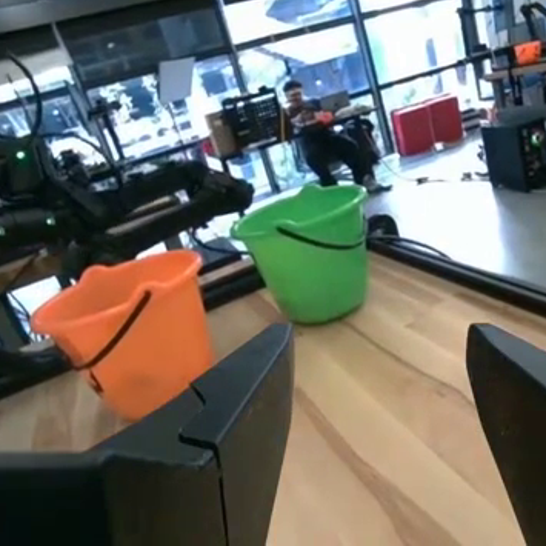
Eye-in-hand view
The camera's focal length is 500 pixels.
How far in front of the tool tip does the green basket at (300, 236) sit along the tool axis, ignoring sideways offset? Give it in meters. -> 0.404
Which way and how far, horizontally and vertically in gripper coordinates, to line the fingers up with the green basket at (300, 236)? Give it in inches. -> left by 2.4 / down by 3.8
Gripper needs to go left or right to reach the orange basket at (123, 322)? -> left
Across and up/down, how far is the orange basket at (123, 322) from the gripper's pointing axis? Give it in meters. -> left by 0.205 / down by 0.140
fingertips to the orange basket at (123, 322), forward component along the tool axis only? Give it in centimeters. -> 29.1
